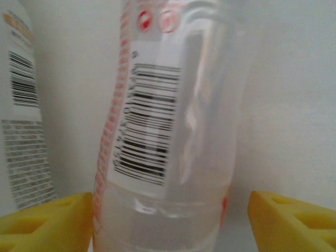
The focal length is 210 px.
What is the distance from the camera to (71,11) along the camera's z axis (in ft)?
0.458

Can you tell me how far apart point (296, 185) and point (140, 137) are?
0.088 metres

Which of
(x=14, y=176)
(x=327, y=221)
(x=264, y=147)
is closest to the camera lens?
(x=327, y=221)

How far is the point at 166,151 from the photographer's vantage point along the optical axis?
6.7 centimetres

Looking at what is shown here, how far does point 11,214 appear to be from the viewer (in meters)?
0.071

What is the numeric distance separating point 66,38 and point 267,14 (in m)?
0.127

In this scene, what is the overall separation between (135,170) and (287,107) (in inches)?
3.47

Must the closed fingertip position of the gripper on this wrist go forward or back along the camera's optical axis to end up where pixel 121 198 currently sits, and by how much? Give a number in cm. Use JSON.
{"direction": "back", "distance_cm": 2.4}

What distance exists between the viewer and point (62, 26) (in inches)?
5.50

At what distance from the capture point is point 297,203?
76mm

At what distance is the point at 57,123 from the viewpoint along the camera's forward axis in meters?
0.135

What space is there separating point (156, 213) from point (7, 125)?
78 mm

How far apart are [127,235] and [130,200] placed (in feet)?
0.041

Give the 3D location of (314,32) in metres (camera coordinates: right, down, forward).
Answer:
(0.078, -0.050, 0.109)

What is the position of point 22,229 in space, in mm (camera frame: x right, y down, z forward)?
(-49, 35, 69)

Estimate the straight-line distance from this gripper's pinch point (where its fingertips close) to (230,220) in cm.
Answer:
3.9

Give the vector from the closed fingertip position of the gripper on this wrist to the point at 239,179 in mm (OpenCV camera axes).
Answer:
(37, -6, 17)

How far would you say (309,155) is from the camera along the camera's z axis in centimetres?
10.5

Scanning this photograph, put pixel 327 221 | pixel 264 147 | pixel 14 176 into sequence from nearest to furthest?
pixel 327 221 → pixel 14 176 → pixel 264 147

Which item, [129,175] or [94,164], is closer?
[129,175]

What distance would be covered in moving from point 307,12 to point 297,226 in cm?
11.0

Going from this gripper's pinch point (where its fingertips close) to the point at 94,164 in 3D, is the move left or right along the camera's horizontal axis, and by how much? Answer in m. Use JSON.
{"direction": "left", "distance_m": 0.047}

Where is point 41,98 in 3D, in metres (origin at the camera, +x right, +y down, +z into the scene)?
(-0.086, -0.018, 0.139)

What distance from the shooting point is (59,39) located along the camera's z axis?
140mm

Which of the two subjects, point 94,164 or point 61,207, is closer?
point 61,207

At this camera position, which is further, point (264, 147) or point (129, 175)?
point (264, 147)

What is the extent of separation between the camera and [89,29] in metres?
0.136
